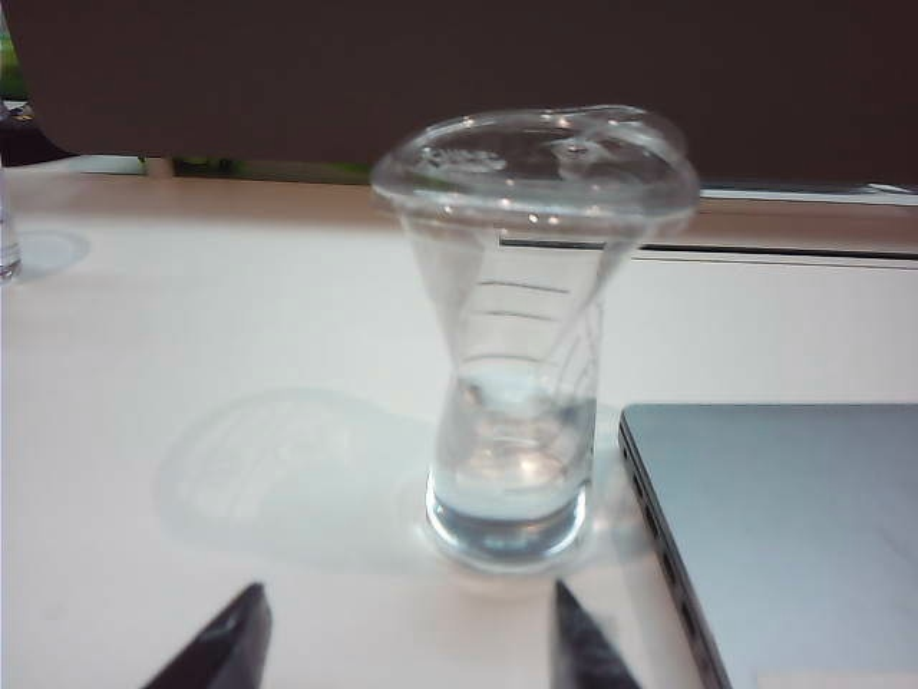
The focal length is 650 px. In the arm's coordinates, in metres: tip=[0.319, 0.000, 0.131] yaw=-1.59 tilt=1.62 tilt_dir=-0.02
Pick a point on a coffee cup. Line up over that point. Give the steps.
Coffee cup: pixel (514, 432)
Going straight down, the gripper lands: below the picture
Error right in the picture ≈ 0.024 m
Error up in the picture ≈ 0.116 m
Picture right, in the arm's axes = (cos(yaw), sin(yaw)) = (cos(-1.59), sin(-1.59)) = (-0.019, -1.000)
Picture up, in the arm's axes = (-sin(yaw), cos(yaw)) = (1.000, -0.019)
Move = error right × picture right + error up × picture up = 0.024 × (-0.019, -1.000) + 0.116 × (1.000, -0.019) = (0.116, -0.026) m
New position = tip + move = (0.319, 0.000) + (0.116, -0.026) = (0.435, -0.026) m
Length of the move = √(0.116² + (-0.026)²) = 0.119 m
Already lined up (within 0.02 m)? 0.119 ≥ 0.02, so no
